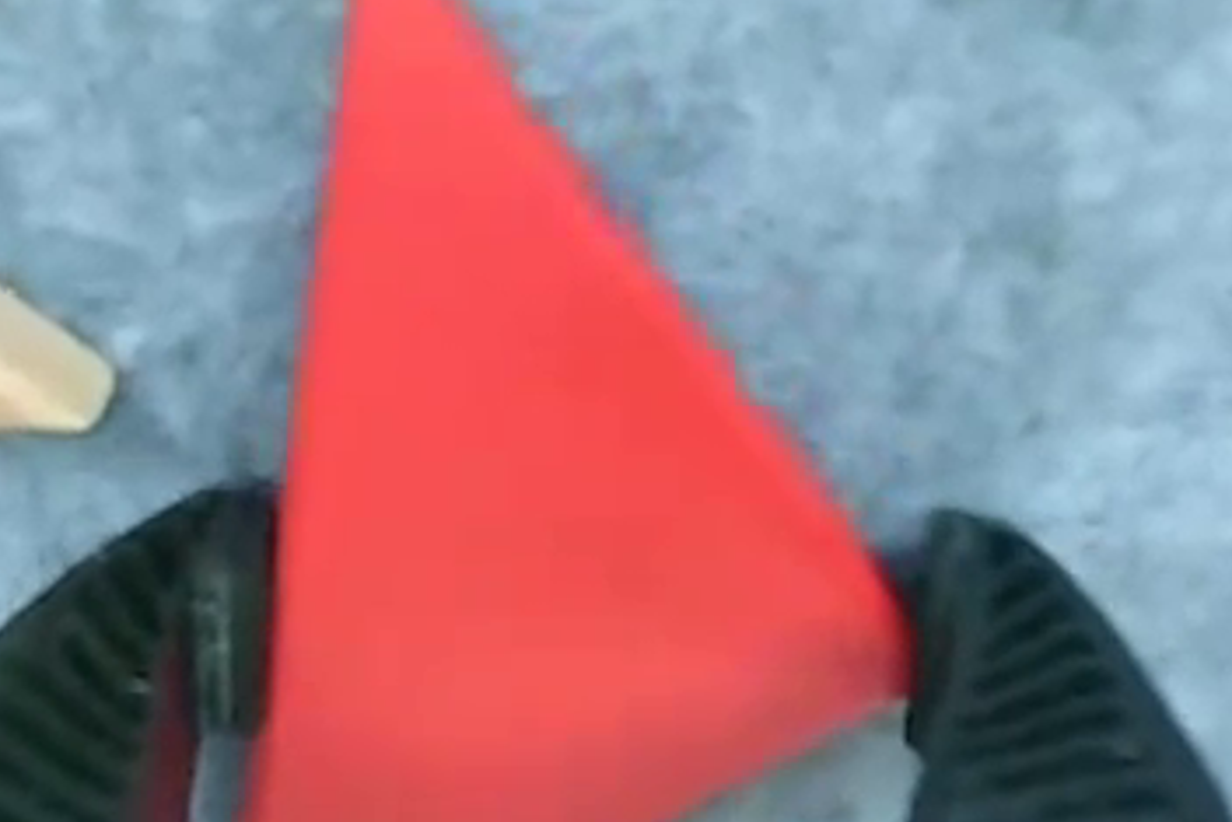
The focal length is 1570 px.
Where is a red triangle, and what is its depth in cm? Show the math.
Location: (582, 596)
Edges: (288, 492), (878, 570)
Span in pixels = √((878 - 288)² + (570 - 492)²) = 595 px
Physical span ≈ 4.1 cm
Depth = focal length · physical span / span in pixels = 1570 · 4.1 / 595 = 10.8 cm
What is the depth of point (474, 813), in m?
0.114
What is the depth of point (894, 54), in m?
0.100
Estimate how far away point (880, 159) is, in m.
0.103
